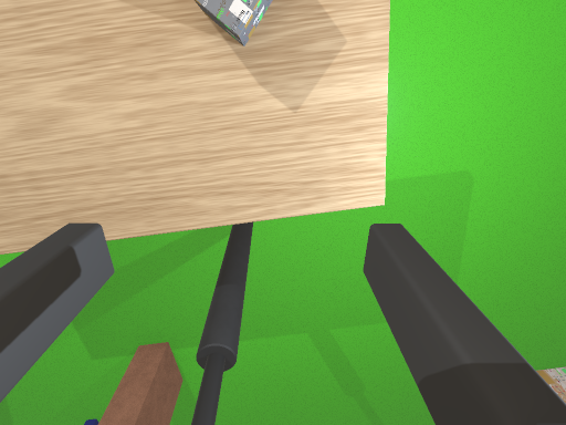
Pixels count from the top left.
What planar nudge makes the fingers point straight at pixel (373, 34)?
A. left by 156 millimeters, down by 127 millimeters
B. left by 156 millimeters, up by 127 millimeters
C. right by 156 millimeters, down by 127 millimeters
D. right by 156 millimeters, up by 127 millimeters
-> D. right by 156 millimeters, up by 127 millimeters
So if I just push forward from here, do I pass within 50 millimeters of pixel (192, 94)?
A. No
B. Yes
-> A. No
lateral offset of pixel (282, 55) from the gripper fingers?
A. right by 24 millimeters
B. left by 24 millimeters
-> A. right by 24 millimeters
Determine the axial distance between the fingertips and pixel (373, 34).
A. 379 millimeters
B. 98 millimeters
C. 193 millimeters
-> A. 379 millimeters
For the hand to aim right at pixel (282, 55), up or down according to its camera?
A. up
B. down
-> A. up
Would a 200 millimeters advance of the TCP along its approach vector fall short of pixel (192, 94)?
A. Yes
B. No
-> A. Yes
